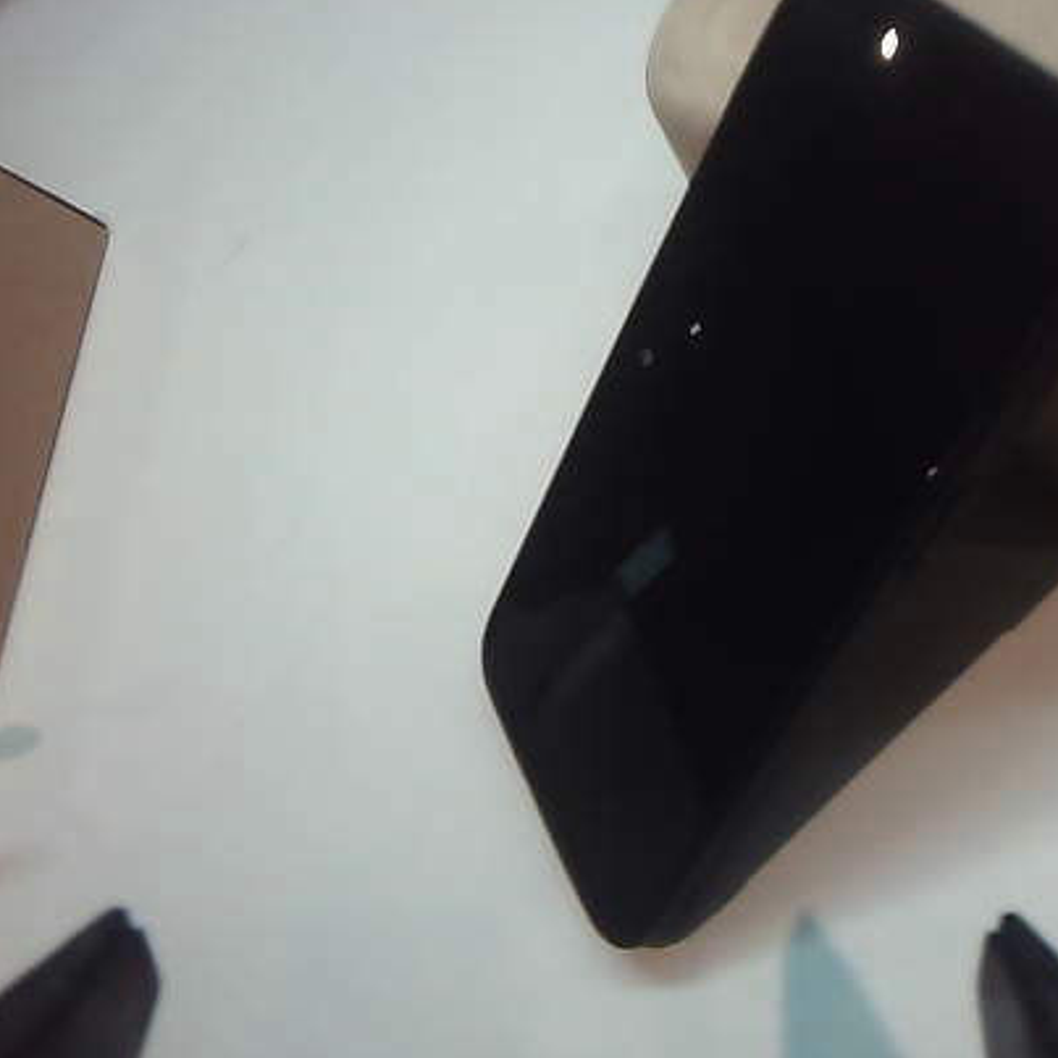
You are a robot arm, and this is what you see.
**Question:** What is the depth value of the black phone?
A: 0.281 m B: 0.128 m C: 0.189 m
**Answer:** C

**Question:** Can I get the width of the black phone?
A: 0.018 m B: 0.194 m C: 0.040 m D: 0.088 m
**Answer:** D

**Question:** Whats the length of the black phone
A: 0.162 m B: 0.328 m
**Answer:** A

